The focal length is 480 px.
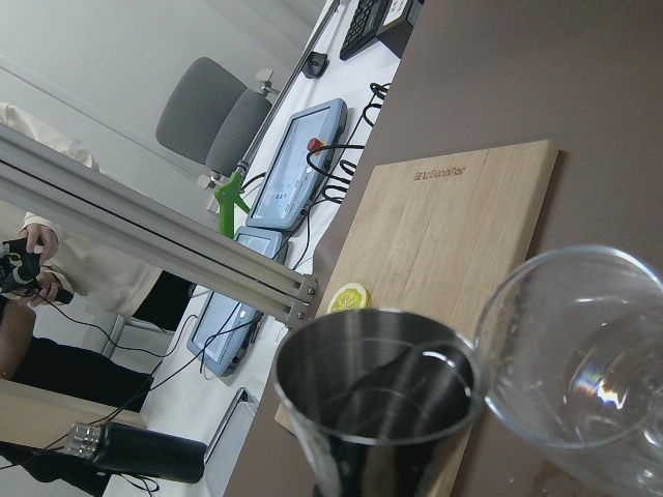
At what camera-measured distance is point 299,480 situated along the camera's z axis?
49.6 cm

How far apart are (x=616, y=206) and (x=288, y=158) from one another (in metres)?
0.807

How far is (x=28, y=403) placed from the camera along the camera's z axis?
3.251 ft

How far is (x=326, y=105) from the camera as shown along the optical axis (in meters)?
1.026

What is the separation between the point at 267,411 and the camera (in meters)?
0.592

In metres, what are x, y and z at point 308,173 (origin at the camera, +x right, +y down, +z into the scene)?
(-0.048, -0.156, 0.964)

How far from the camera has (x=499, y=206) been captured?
424 millimetres

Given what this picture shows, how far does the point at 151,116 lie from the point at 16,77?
0.582 m

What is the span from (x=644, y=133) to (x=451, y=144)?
204 millimetres

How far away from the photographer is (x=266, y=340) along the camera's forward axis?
0.871 m

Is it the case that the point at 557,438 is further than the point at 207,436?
No

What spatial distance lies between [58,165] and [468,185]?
0.390m

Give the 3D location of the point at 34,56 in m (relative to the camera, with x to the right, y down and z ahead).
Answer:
(-1.318, -0.865, 2.123)

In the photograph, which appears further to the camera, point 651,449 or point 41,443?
point 41,443

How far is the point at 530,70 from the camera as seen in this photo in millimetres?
491

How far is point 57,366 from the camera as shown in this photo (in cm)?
140.6

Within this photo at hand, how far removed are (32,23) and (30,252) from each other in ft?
5.246

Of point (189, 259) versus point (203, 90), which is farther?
point (203, 90)

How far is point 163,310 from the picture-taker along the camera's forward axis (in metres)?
1.523

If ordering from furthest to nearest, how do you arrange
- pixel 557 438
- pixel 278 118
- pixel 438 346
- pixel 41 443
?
pixel 278 118 > pixel 41 443 > pixel 438 346 > pixel 557 438

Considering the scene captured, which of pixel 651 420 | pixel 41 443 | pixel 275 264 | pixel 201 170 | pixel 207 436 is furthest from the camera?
pixel 201 170

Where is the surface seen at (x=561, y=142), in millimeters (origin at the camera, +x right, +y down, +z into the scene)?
(202, -96, 422)

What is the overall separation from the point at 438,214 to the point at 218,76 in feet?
6.389
